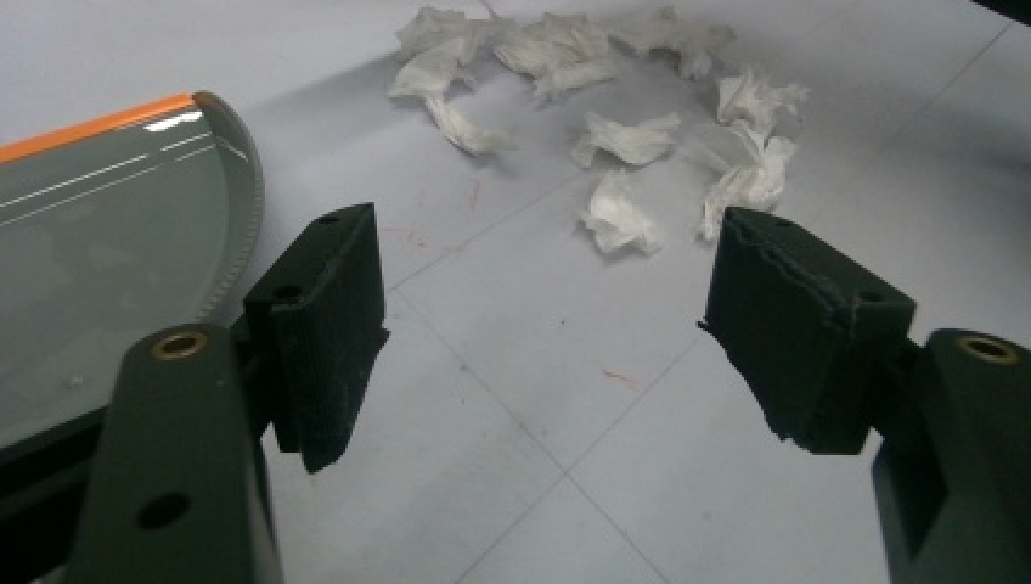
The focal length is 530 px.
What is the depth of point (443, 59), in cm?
27.1
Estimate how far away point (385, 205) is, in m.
0.225
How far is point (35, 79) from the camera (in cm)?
23.5
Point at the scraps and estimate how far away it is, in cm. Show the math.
Position in the image: (633, 135)
Edges: (579, 139), (674, 139)
Apparent size = 674 - 579 = 95 px
Real size ≈ 5.0 cm
Depth = focal length × real size / apparent size = 530 × 5.0 / 95 = 27.9 cm
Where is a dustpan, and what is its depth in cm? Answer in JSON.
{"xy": [110, 220], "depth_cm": 19.9}
